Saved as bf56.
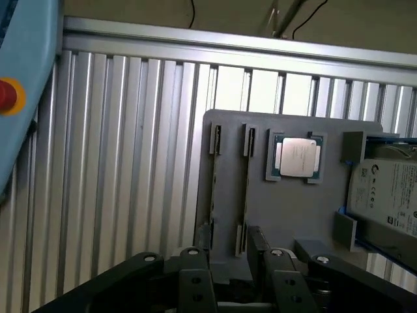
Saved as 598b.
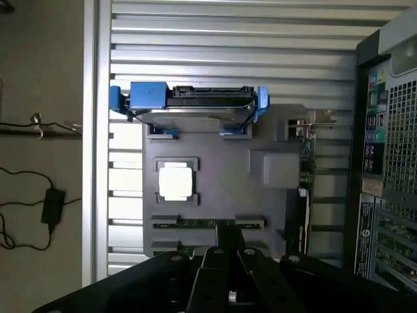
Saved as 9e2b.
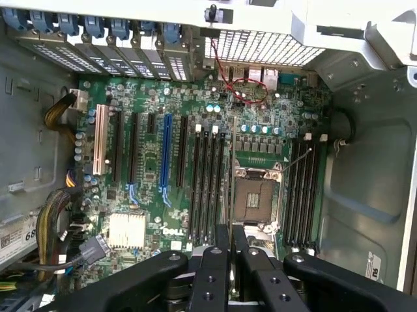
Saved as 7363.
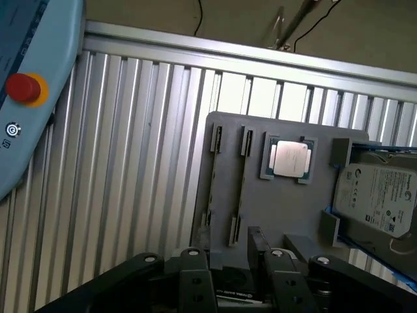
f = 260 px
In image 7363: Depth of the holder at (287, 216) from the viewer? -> 32.8 cm.
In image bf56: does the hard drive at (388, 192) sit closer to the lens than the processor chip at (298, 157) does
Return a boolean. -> True
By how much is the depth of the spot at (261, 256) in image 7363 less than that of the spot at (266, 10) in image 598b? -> 23.1 cm.
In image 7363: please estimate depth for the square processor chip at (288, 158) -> 31.0 cm.
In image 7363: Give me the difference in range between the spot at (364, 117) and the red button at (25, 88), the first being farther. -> 7.4 cm.
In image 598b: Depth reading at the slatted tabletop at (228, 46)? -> 34.5 cm.
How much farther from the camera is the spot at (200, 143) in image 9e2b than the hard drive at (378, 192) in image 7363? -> 8.3 cm.
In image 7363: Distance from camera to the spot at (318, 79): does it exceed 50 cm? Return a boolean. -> False
